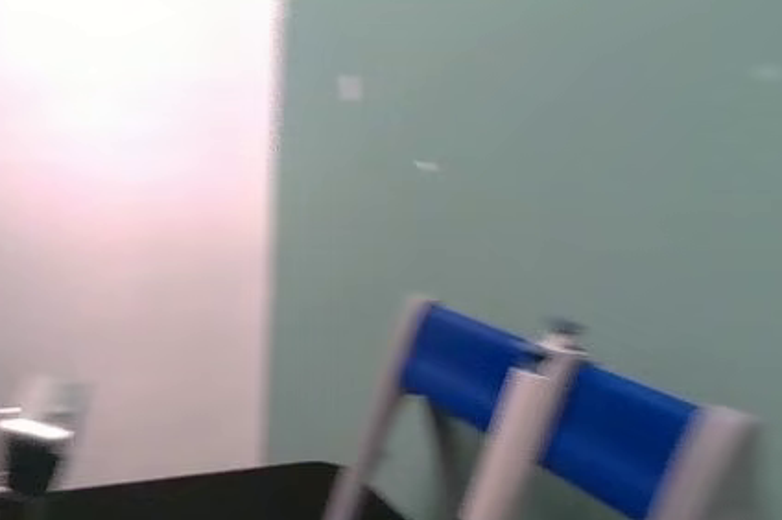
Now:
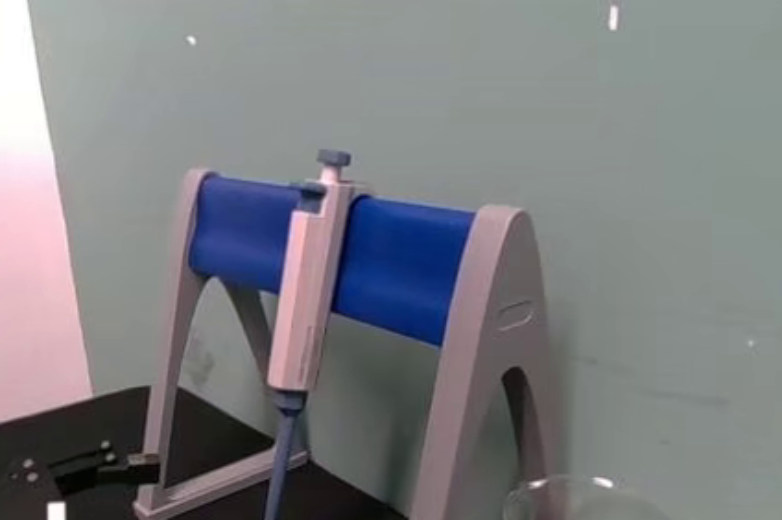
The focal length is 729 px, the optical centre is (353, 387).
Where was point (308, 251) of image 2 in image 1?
[528, 407]
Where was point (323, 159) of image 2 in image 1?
[556, 327]
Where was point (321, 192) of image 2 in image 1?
[548, 357]
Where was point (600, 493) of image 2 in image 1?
out of view
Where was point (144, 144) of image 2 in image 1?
[362, 248]
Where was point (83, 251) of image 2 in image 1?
[283, 327]
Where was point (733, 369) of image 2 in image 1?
out of view
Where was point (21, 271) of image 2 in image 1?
[225, 336]
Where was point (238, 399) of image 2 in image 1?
[408, 497]
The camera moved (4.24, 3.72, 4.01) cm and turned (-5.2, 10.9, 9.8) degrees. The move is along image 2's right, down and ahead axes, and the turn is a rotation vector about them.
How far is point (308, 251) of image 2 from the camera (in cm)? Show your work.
Match in image 1: (528, 407)
Lens distortion: small
Without the rotation = (528, 407) rotated by (5.2, -10.9, -9.8) degrees = (382, 324)
Shift in x = 382 - 308 = 74 px
Pixels from centre = 382 - 353 = 29 px
Depth = (focal length × move right - pixels from centre × move ahead) / shift = (729 × 4.24 - 29 × 4.01) / 74 = (3090.96 - 116.29) / 74 = 2974.67 / 74 = 40.2 cm
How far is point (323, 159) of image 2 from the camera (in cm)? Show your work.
Match in image 1: (556, 327)
Lens distortion: small
Without the rotation = (556, 327) rotated by (5.2, -10.9, -9.8) degrees = (396, 241)
Shift in y = 241 - 159 = 82 px
Pixels from centre = 241 - 387 = -146 px
Depth = (focal length × move down - pixels from centre × move ahead) / shift = (729 × 3.72 - (-146) × 4.01) / 82 = (2711.88 - (-585.46)) / 82 = 3297.34 / 82 = 40.2 cm
